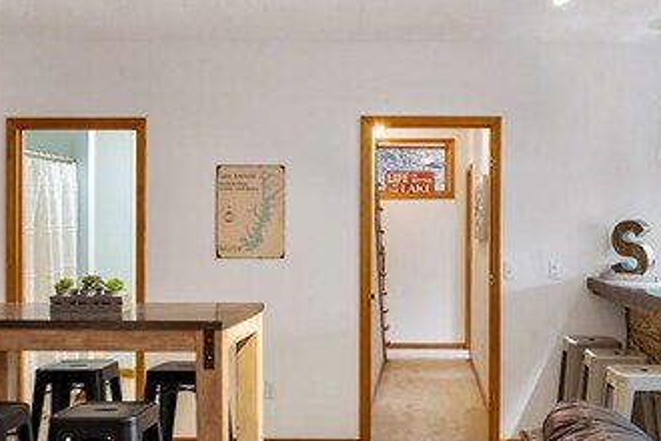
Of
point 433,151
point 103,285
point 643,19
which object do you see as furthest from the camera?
point 433,151

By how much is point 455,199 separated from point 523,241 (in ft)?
11.9

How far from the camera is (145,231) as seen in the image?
202 inches

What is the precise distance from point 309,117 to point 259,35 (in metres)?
0.56

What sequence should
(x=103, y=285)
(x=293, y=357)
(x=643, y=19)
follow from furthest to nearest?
(x=293, y=357) → (x=643, y=19) → (x=103, y=285)

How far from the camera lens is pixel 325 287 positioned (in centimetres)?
500

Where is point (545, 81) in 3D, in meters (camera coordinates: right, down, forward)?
(1.31, -0.85, 4.88)

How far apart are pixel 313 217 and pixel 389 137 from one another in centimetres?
375

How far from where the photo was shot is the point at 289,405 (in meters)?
5.01

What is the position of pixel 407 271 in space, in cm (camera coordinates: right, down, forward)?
(82, 54, 855)

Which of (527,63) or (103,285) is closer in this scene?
(103,285)

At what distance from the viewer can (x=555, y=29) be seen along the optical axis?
4511 millimetres

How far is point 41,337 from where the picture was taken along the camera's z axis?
294cm

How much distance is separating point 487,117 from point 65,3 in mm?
2401

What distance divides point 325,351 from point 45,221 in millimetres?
2723

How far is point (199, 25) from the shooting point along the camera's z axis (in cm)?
467

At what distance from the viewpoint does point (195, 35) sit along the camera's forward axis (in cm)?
491

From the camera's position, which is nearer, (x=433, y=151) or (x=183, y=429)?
(x=183, y=429)

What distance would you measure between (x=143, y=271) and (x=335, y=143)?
55.3 inches

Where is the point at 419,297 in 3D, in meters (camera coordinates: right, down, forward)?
(0.94, 0.81, 8.55)

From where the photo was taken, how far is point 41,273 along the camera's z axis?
646cm

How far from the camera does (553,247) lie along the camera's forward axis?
4.86 m

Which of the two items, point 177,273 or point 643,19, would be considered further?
point 177,273
